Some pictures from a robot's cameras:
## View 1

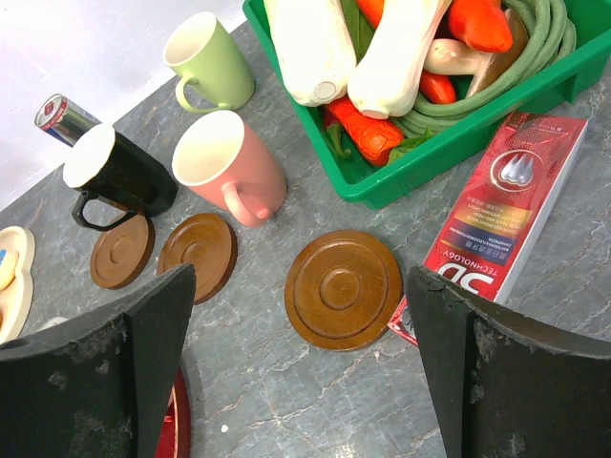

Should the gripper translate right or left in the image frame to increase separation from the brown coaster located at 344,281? left
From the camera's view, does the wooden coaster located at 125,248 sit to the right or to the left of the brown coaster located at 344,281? left
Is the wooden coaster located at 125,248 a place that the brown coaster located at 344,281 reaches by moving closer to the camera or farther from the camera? farther
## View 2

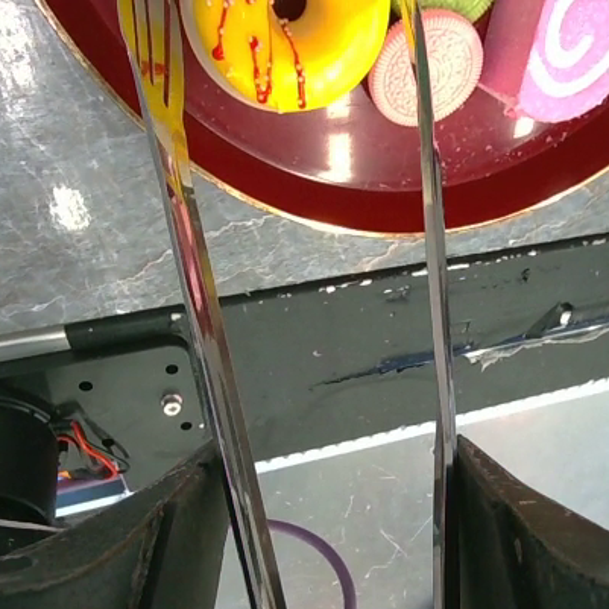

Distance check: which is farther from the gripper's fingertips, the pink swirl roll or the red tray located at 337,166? pink swirl roll
